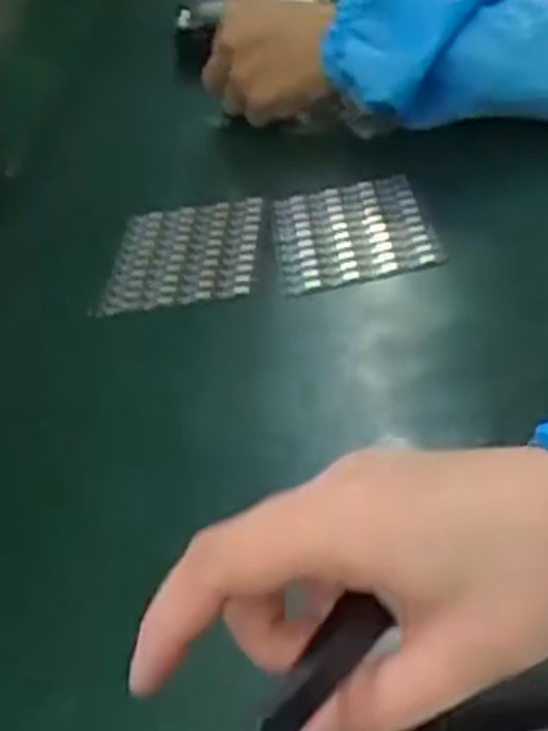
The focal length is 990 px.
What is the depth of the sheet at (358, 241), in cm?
53.6
